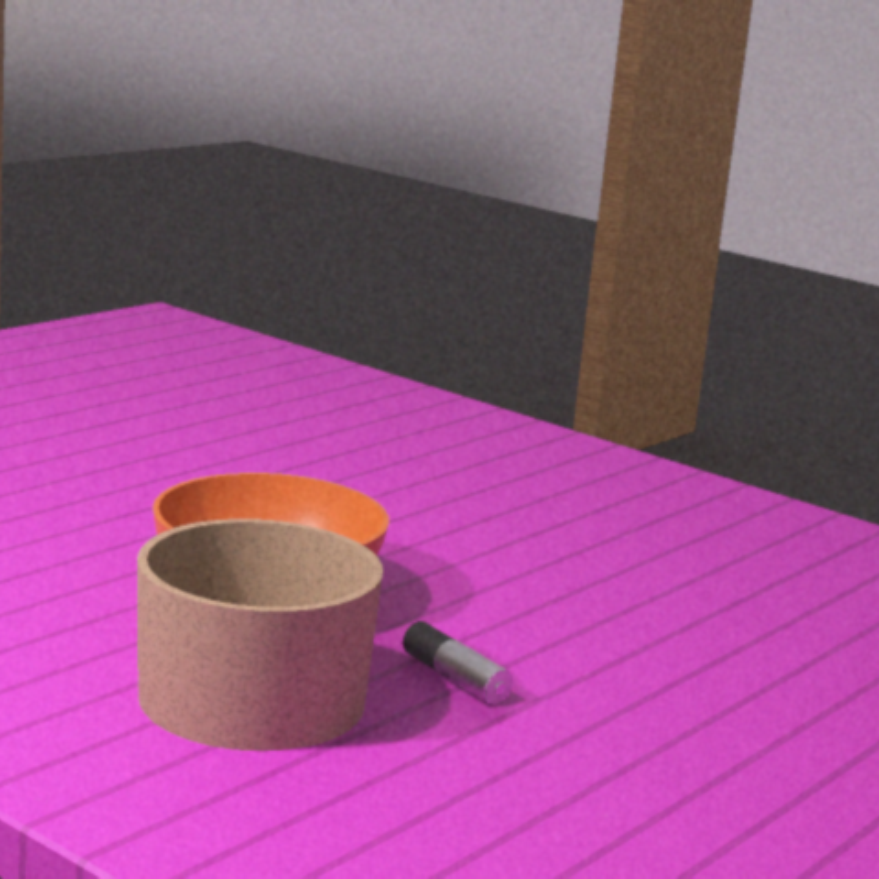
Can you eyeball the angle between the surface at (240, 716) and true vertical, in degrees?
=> 3°
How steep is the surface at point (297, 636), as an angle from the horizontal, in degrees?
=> 88°
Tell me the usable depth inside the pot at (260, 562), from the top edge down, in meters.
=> 0.065 meters
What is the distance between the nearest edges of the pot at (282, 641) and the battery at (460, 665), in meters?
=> 0.038 meters
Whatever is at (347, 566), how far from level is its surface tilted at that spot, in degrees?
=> 88°
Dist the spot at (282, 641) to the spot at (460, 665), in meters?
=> 0.121 meters
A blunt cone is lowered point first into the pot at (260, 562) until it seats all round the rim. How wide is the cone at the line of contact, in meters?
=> 0.104 meters
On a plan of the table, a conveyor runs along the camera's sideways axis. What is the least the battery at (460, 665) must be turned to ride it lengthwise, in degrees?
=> 52°
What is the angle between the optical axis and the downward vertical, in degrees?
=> 72°
